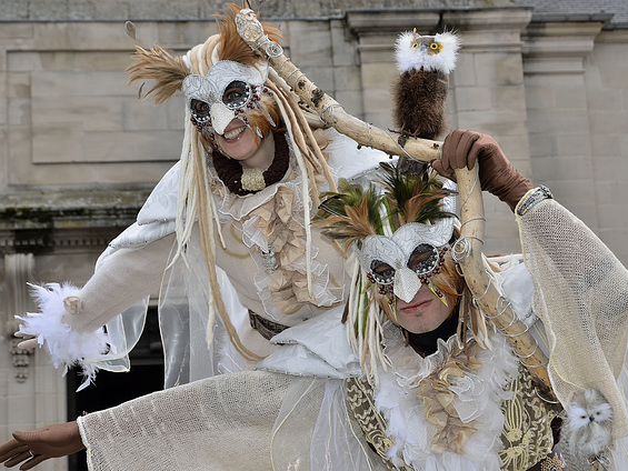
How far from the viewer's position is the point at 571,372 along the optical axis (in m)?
3.44

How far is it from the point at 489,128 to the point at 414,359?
4.79 m

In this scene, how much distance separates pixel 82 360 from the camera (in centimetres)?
469

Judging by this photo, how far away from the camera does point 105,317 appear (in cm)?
465

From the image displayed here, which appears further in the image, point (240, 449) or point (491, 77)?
point (491, 77)

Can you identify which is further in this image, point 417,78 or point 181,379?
point 181,379

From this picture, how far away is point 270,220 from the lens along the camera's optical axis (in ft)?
13.9

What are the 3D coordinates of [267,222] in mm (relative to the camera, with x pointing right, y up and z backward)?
(-187, 51, -4196)

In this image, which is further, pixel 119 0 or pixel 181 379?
pixel 119 0

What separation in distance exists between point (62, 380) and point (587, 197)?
444 centimetres

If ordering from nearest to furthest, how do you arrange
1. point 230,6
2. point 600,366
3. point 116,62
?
point 600,366 < point 230,6 < point 116,62

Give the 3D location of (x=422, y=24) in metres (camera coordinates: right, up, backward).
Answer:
(0.85, 1.65, -8.20)

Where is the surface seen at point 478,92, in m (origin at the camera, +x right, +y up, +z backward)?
(1.31, 1.14, -8.36)

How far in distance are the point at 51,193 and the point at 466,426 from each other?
204 inches

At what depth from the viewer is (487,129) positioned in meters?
8.34

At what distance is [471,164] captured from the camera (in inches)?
135

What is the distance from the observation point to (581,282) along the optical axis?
3385 mm

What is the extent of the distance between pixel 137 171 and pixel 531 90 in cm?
329

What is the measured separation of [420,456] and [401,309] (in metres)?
0.53

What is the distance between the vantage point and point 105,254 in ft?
15.4

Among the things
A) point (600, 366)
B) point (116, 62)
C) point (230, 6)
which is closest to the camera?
point (600, 366)

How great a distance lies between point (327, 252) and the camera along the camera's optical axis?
427 cm

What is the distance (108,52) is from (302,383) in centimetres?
513
